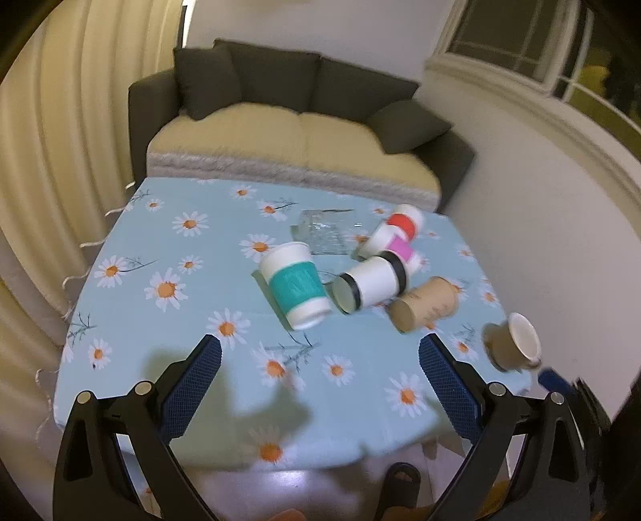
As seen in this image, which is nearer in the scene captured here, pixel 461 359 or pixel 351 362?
pixel 351 362

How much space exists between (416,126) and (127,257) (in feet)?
3.60

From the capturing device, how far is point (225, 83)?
769 millimetres

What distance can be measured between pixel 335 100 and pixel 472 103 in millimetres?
681

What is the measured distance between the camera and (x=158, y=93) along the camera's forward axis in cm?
53.8

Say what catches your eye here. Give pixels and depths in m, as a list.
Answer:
- plain brown cup (424, 303): 0.326 m
- dark sofa (280, 120): 0.894 m
- white-lined teacup (512, 341): 0.309 m
- red-sleeved cup (402, 224): 0.439 m
- table (160, 249): 0.326 m
- teal-sleeved cup (295, 284): 0.285 m

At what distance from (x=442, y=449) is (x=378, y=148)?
1169mm

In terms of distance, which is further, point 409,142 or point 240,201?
point 409,142

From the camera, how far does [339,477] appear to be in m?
0.49

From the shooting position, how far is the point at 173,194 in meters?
0.41

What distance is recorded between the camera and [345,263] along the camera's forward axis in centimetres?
41.4

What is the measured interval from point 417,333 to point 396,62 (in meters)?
1.50

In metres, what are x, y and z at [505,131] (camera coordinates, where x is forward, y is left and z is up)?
(0.653, -0.716, 0.533)

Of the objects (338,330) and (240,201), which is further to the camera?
(240,201)

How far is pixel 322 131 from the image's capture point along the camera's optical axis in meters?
0.92

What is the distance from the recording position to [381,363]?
30.8 cm

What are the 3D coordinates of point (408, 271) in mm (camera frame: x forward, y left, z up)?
(383, -140, -5)

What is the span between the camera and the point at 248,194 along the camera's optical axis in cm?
46.9
